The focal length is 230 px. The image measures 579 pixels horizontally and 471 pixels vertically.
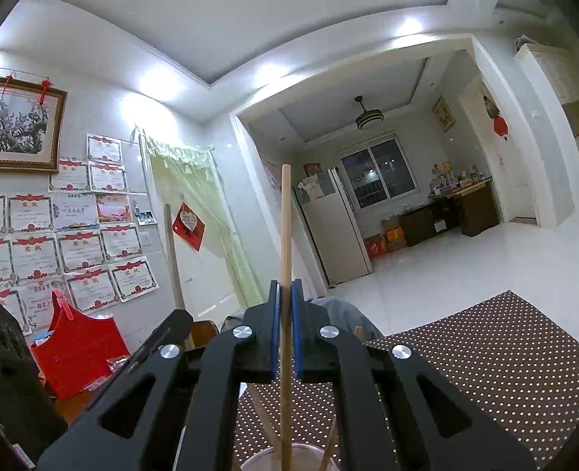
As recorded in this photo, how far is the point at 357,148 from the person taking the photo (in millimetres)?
4329

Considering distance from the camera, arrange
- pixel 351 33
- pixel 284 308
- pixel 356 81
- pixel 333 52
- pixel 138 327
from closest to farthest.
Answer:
pixel 284 308 → pixel 138 327 → pixel 351 33 → pixel 333 52 → pixel 356 81

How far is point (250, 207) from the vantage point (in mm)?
2251

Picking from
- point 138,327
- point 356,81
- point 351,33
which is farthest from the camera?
point 356,81

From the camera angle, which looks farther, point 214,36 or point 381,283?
point 381,283

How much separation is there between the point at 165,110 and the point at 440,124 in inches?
173.50

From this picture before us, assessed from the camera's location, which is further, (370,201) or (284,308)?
(370,201)

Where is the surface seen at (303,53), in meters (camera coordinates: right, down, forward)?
(0.140, -1.703, 1.712)

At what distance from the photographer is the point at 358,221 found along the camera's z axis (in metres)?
4.529

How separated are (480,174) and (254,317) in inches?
160.74

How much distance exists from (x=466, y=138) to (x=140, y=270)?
4385mm

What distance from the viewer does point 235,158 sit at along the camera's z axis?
2.255 metres

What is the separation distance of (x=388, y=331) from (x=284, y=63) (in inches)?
101.35

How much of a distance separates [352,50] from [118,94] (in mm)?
2194

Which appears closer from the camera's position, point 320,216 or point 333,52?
point 333,52

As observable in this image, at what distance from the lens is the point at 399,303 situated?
2.077 meters

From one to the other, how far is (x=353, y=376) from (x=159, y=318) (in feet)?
4.475

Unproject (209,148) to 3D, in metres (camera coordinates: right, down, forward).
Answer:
(-0.850, -0.920, 2.273)

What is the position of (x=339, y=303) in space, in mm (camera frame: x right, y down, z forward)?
(131, 178, 586)

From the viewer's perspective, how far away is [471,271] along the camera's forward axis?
73.60 inches

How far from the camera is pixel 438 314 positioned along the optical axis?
154.3cm

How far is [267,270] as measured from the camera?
7.380 feet

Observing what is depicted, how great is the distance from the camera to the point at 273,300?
0.348 feet
